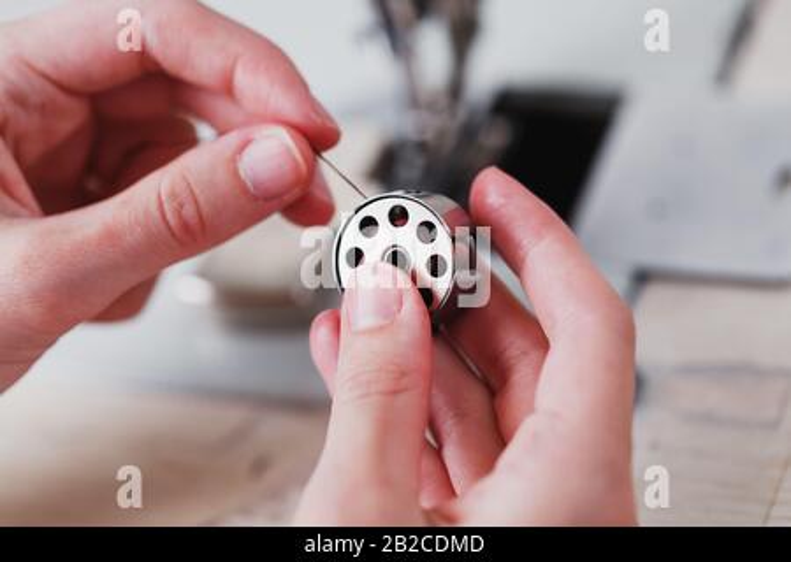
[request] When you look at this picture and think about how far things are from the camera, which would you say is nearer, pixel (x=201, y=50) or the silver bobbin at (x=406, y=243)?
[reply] silver bobbin at (x=406, y=243)
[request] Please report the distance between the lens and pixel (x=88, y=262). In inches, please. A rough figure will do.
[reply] 13
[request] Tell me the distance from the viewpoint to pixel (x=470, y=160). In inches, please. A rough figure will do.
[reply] 18
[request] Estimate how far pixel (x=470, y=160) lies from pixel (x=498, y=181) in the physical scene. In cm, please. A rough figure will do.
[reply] 13
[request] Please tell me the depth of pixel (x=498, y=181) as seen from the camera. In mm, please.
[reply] 324
